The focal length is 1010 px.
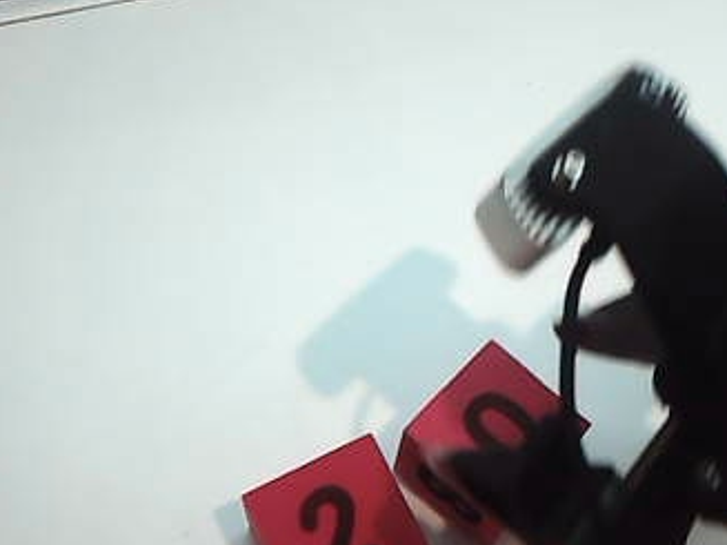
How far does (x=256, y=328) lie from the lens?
0.435 meters

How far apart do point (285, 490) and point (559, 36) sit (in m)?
0.286

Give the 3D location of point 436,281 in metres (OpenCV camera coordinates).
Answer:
(0.033, 0.004, 0.449)

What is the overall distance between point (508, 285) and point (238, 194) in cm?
12.9

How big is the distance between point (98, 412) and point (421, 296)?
0.141 meters

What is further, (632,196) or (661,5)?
(661,5)

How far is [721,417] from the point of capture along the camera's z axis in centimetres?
23.8

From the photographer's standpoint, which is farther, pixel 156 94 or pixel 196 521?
pixel 156 94

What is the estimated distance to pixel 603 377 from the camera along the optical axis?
1.419 ft

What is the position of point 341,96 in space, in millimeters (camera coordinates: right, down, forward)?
(-11, -85, 491)

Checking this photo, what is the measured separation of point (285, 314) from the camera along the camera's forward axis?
438mm

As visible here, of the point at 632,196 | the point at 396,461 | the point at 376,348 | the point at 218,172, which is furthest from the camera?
the point at 218,172

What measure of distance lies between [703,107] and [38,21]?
32.8 cm

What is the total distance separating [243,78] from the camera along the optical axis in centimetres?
49.3

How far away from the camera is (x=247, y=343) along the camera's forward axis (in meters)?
0.431

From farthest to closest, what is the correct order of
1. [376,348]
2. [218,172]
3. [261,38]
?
1. [261,38]
2. [218,172]
3. [376,348]

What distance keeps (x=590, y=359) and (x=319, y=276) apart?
0.125 m

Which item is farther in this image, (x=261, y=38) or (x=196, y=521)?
(x=261, y=38)

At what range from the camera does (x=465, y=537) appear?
15.70 inches

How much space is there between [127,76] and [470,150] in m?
0.165

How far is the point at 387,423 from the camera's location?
418 millimetres

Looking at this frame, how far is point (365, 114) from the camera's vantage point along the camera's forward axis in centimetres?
48.8

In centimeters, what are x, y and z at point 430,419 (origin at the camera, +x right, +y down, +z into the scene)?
(2.4, 5.4, 36.7)
